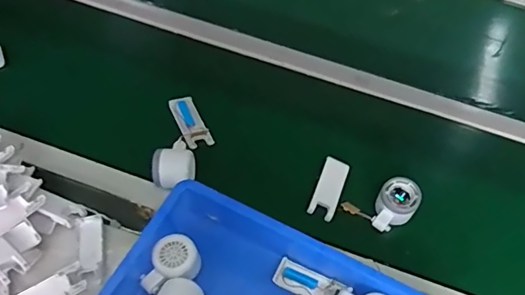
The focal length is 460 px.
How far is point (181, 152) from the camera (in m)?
0.707
